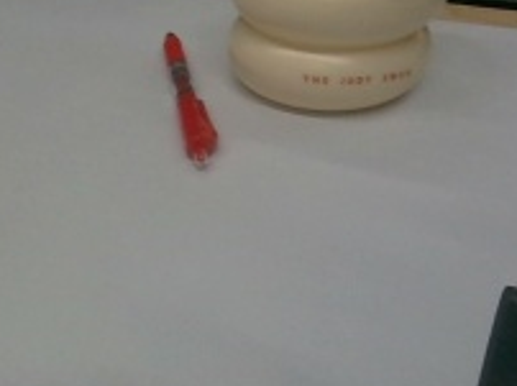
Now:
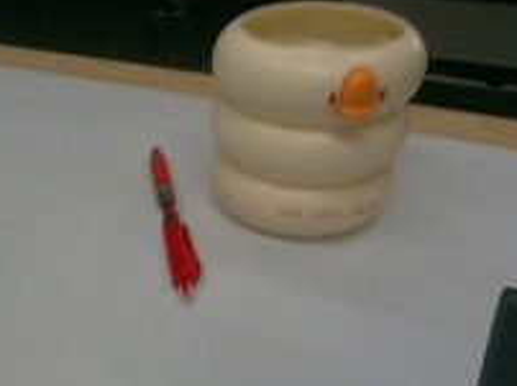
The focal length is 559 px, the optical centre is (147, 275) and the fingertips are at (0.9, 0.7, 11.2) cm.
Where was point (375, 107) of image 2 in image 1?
out of view
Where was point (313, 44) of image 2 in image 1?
out of view
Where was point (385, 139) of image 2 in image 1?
out of view
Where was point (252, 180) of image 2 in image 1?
[273, 46]
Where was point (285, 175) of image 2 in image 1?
[310, 35]
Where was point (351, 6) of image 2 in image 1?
out of view
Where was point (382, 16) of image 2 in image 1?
out of view
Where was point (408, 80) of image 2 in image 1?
out of view
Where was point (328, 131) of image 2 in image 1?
out of view
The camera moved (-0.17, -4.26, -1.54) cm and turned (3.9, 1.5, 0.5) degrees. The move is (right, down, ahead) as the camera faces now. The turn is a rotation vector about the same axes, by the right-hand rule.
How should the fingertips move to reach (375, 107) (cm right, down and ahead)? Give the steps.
Match in image 1: out of view, so can't triangulate
Depth ≈ 24.6 cm
Right of the camera = (x - centre x) × depth / focal length = (375 - 147) × 24.6 / 559 = 10.0 cm
Down from the camera = (y - centre y) × depth / focal length = (107 - 275) × 24.6 / 559 = -7.4 cm
From the fingertips = (right, down, depth) - fingertips = (10.0, -7.4, 24.6) - (0.9, 0.7, 11.2) = (9.1, -8.1, 13.4) cm
Would the fingertips close on that exact spot? no
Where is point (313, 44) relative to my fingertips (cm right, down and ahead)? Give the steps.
Match in image 1: out of view, so can't triangulate
Depth ≈ 31.1 cm
Right of the camera ≈ 9.3 cm
Down from the camera ≈ -13.0 cm
From the fingertips = (right, down, depth) - fingertips = (9.3, -13.0, 31.1) - (0.9, 0.7, 11.2) = (8.4, -13.7, 19.9) cm
Would the fingertips close on that exact spot? no
